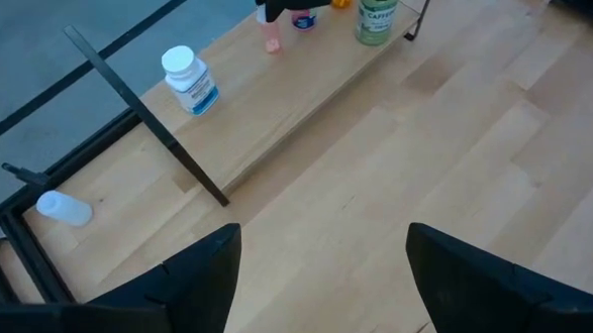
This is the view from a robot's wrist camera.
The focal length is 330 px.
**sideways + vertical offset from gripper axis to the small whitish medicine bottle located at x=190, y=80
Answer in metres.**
0.135 metres left; 0.040 metres up

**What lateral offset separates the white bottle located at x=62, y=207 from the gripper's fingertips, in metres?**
0.302 metres left

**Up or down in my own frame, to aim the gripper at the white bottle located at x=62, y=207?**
Down

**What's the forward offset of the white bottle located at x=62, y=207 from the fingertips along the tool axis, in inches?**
Approximately 10.9 inches

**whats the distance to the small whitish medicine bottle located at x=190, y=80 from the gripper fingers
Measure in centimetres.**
Approximately 34.7 centimetres

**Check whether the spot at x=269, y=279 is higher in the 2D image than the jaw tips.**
No

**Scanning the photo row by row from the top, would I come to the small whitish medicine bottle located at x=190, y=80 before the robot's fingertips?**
Yes

